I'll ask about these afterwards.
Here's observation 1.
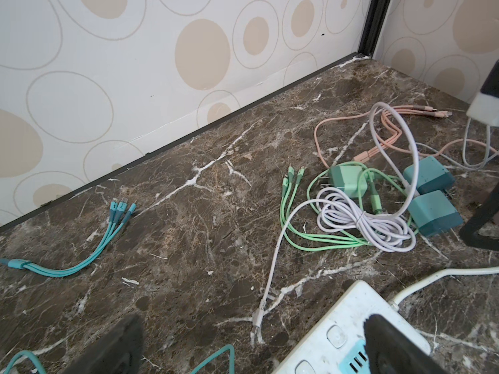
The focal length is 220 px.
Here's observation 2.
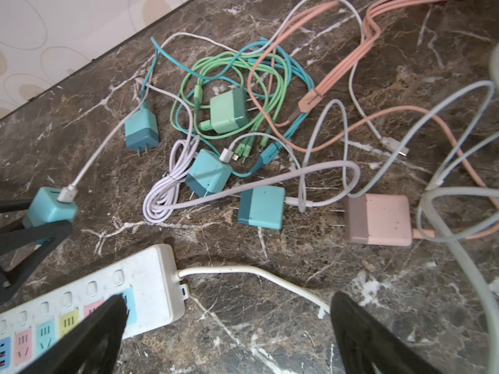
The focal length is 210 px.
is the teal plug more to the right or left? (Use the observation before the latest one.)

right

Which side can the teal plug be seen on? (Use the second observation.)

left

